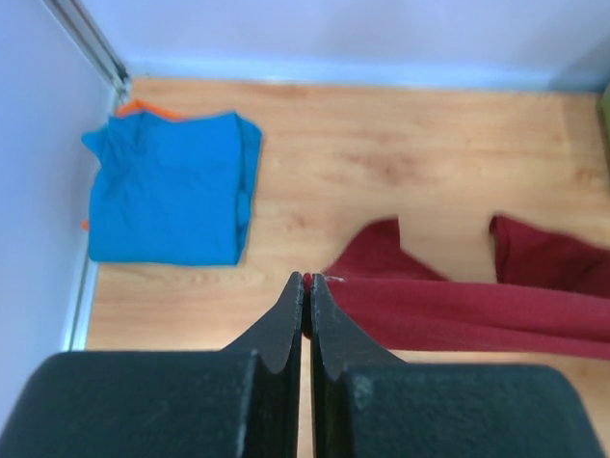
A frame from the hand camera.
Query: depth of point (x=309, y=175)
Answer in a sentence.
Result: That's 585 mm.
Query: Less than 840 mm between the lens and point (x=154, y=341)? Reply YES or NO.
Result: YES
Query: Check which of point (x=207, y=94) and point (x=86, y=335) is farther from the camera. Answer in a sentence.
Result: Point (x=207, y=94) is the more distant one.
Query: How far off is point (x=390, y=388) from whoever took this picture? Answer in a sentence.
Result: Its depth is about 31 mm.
